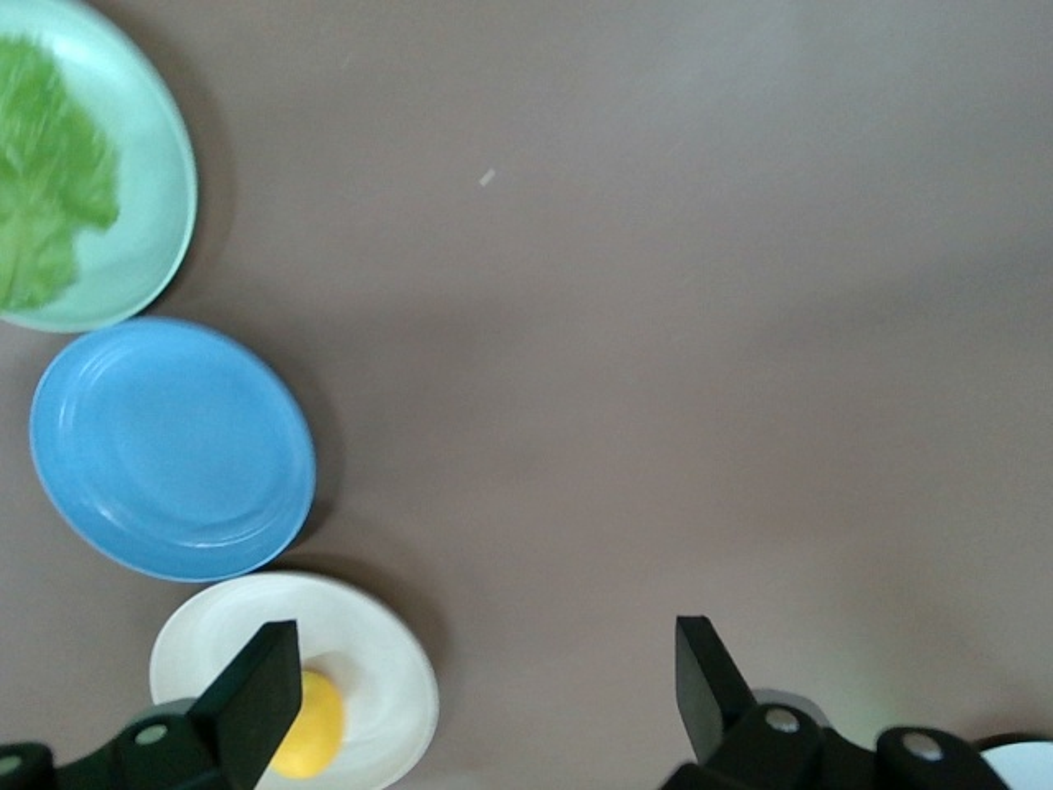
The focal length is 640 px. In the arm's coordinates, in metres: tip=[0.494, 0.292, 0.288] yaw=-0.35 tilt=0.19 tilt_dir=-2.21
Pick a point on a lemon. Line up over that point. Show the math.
Lemon: at (308, 748)
Where the gripper would land: (533, 357)
Offset right in the picture ≈ -0.171 m
Offset up in the picture ≈ -0.288 m
Picture right, in the arm's axes = (cos(yaw), sin(yaw)) = (cos(-0.35), sin(-0.35)) = (0.939, -0.343)
Picture up, in the arm's axes = (-sin(yaw), cos(yaw)) = (0.343, 0.939)
Move = offset right × picture right + offset up × picture up = -0.171 × (0.939, -0.343) + (-0.288) × (0.343, 0.939) = (-0.259, -0.212) m
Goal = tip + move = (0.494, 0.292) + (-0.259, -0.212) = (0.235, 0.080) m
Length of the move = √((-0.259)² + (-0.212)²) = 0.335 m
Lined up to begin with (within 0.02 m)? 0.335 ≥ 0.02, so no
